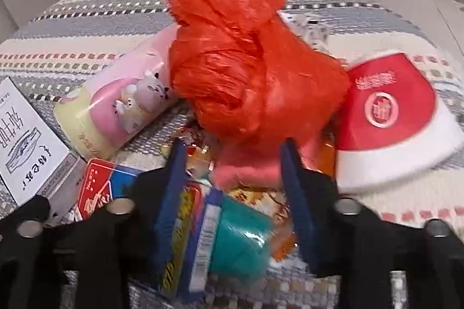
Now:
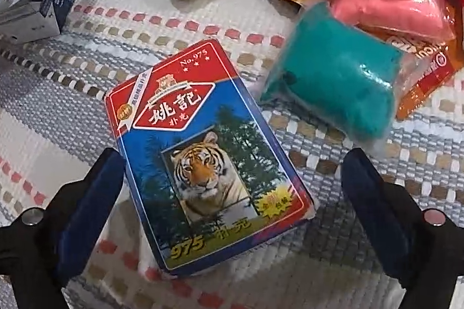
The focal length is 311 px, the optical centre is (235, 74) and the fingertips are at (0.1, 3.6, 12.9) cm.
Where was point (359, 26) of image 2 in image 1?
[238, 186]
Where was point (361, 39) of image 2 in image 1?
[233, 215]
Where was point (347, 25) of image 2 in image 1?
[225, 192]
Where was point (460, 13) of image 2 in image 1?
[336, 156]
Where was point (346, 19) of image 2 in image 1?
[225, 185]
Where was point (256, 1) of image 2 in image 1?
[156, 161]
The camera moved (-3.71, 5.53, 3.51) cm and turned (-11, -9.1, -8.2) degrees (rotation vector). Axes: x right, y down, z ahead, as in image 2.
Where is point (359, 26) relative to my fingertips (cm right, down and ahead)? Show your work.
Match in image 1: (238, 186)
Lens distortion: too large to triangulate
Depth ≈ 14.0 cm
Right of the camera ≈ 6.0 cm
Down from the camera ≈ -2.3 cm
From the fingertips = (right, down, depth) − fingertips = (6.0, -2.3, 14.0) − (0.1, 3.6, 12.9) = (5.9, -5.9, 1.1) cm
Between the fingers? no
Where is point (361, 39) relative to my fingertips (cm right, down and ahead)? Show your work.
Match in image 1: (233, 215)
Lens distortion: too large to triangulate
Depth ≈ 11.8 cm
Right of the camera ≈ 5.1 cm
Down from the camera ≈ -1.4 cm
From the fingertips = (right, down, depth) − fingertips = (5.1, -1.4, 11.8) − (0.1, 3.6, 12.9) = (5.0, -5.0, -1.1) cm
Between the fingers? no
